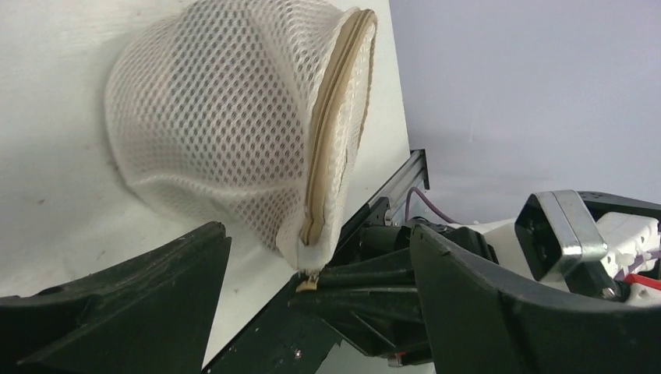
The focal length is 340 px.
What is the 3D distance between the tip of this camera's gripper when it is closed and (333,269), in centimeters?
8.1

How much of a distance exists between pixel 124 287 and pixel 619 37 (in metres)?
0.66

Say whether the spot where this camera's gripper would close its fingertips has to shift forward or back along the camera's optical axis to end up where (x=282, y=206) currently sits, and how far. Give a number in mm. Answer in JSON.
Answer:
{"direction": "forward", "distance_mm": 29}

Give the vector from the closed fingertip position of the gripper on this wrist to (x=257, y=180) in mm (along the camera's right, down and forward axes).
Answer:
(-31, -22, 23)

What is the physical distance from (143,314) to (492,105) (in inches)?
25.52

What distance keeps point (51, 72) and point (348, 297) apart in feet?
0.71

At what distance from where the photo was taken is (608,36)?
486 millimetres

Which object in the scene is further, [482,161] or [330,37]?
[482,161]

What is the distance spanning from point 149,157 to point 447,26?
0.56 m

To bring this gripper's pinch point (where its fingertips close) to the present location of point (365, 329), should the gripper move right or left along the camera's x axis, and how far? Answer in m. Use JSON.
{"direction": "right", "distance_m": 0.030}

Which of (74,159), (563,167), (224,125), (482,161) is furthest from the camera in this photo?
(482,161)

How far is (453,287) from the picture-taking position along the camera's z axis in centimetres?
9.5

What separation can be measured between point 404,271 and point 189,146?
0.483 feet

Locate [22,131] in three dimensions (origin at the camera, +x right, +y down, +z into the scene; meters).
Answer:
(-0.164, -0.032, 0.179)

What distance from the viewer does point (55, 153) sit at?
191 millimetres

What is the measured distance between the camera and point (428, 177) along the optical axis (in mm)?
731

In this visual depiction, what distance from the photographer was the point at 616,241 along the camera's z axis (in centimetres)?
17.6

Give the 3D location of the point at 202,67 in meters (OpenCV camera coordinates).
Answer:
(-0.063, -0.062, 0.167)

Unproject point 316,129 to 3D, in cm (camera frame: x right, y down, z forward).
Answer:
(-0.5, -2.6, 14.5)

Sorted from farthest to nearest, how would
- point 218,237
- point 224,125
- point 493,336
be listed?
point 224,125 → point 218,237 → point 493,336

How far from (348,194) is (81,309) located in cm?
41.2

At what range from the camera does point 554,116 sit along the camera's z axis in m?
0.56

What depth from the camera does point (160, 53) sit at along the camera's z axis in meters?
0.18

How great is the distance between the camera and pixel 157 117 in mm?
175

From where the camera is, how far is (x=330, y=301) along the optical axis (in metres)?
0.21

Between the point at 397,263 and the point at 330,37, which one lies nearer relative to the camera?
the point at 330,37

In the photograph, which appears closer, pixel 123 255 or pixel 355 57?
pixel 355 57
